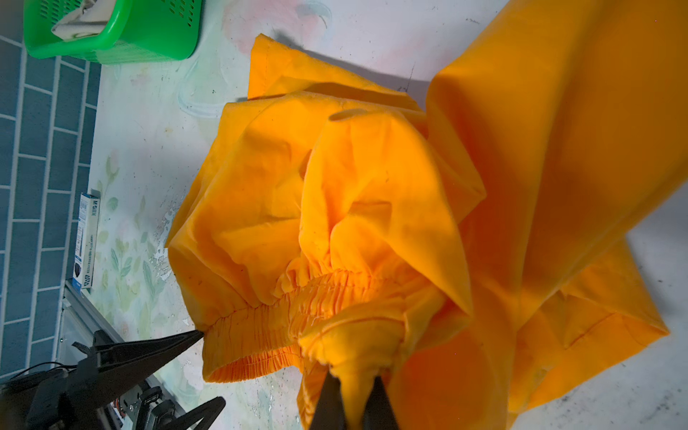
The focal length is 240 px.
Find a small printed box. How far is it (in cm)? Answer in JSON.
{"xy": [89, 206], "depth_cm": 49.3}
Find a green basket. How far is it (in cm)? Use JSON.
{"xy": [151, 29], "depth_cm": 29.7}
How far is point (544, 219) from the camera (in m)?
0.14
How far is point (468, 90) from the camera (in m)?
0.14
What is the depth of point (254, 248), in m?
0.21
